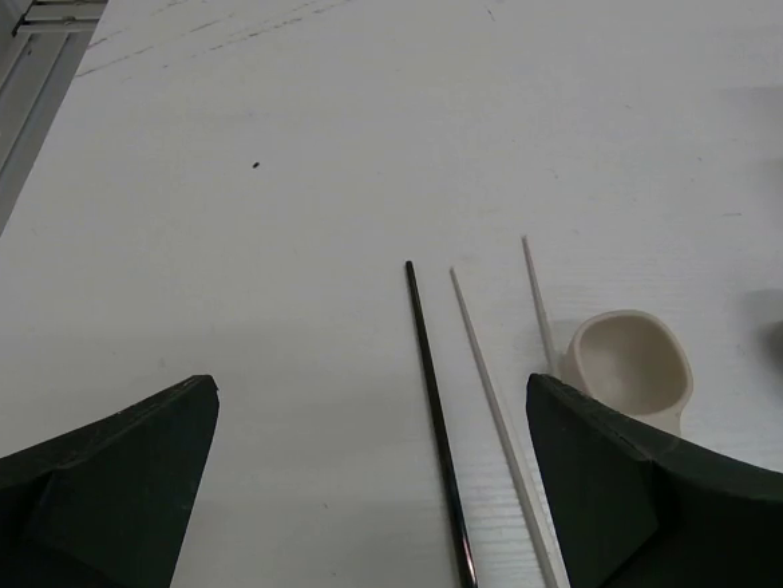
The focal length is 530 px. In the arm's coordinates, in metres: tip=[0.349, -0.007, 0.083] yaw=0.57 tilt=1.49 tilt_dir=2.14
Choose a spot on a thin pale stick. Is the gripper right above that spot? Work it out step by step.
Thin pale stick: at (552, 568)
Going straight down, the gripper lands at: (375, 471)
Offset right in the image ≈ 0.064 m
Offset up in the image ≈ -0.037 m
Image right, in the arm's axes = (cos(yaw), sin(yaw)) = (cos(0.57), sin(0.57)) = (0.842, 0.540)
Image up, in the arm's axes = (-sin(yaw), cos(yaw)) = (-0.540, 0.842)
Move = offset right * image right + offset up * image up = 0.064 * (0.842, 0.540) + (-0.037) * (-0.540, 0.842) = (0.074, 0.003) m
New position = tip + move = (0.349, -0.007) + (0.074, 0.003) = (0.423, -0.004) m
Length of the move = sqrt(0.074^2 + 0.003^2) = 0.074 m
Lined up (within 0.02 m)? 0.074 >= 0.02, so no
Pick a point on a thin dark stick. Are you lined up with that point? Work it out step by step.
Thin dark stick: at (447, 472)
Going straight down, the gripper lands at: (375, 471)
Offset right in the image ≈ 0.029 m
Offset up in the image ≈ -0.001 m
Image right, in the arm's axes = (cos(yaw), sin(yaw)) = (cos(0.57), sin(0.57)) = (0.842, 0.540)
Image up, in the arm's axes = (-sin(yaw), cos(yaw)) = (-0.540, 0.842)
Move = offset right * image right + offset up * image up = 0.029 * (0.842, 0.540) + (-0.001) * (-0.540, 0.842) = (0.025, 0.015) m
New position = tip + move = (0.349, -0.007) + (0.025, 0.015) = (0.374, 0.008) m
Length of the move = sqrt(0.025^2 + 0.015^2) = 0.029 m
Lined up (within 0.02 m)? 0.029 >= 0.02, so no
